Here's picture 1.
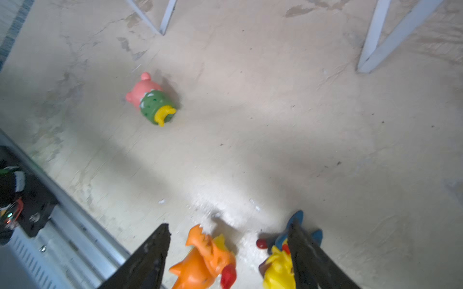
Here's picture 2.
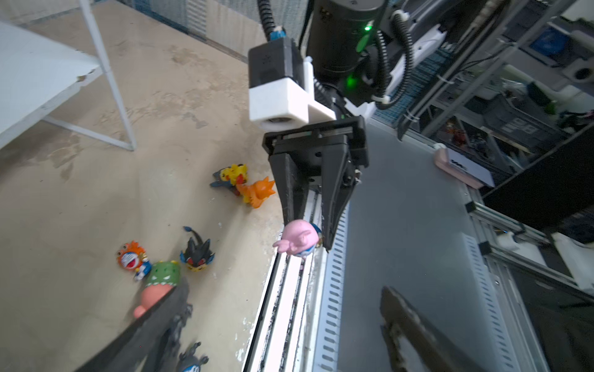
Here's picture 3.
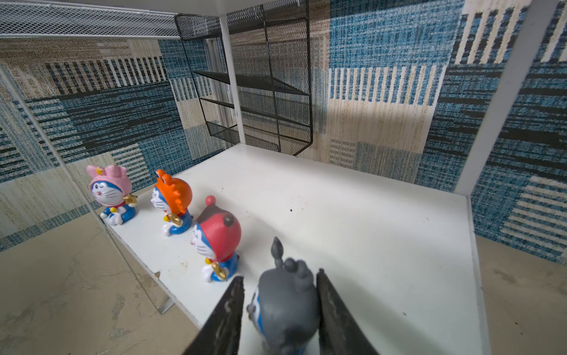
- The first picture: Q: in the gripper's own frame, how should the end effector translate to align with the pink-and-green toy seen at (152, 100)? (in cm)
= 9.2 to the left; 4.0 up
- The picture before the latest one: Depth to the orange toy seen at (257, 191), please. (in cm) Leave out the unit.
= 40.0
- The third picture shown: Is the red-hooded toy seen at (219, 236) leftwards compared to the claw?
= yes
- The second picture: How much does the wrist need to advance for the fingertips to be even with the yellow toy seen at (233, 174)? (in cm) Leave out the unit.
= 29.8
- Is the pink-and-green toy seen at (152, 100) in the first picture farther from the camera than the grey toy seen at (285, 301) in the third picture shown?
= yes
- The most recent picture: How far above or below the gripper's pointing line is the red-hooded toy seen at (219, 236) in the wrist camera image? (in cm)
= 1.1 up
